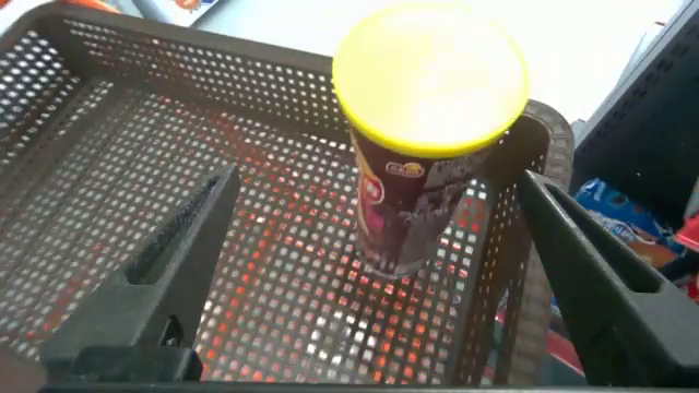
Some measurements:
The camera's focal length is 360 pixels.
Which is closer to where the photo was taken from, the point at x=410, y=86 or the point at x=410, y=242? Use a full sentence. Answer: Between the point at x=410, y=242 and the point at x=410, y=86, the nearer to the camera turns out to be the point at x=410, y=86.
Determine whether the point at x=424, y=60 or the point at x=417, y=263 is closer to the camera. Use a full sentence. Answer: In this photo, of the point at x=424, y=60 and the point at x=417, y=263, the one closer to the camera is the point at x=424, y=60.
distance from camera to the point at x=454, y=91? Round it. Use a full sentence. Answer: The depth of the point at x=454, y=91 is 12 cm.
